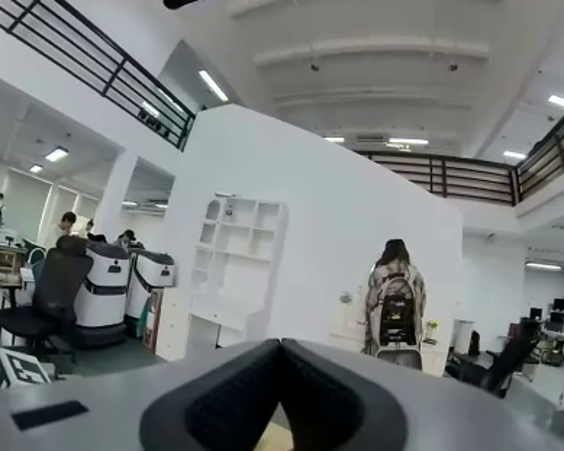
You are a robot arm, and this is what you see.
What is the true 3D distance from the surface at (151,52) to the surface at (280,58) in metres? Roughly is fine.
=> 3.0 meters
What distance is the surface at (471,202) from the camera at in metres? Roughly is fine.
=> 3.0 meters
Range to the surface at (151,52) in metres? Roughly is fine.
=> 2.8 meters
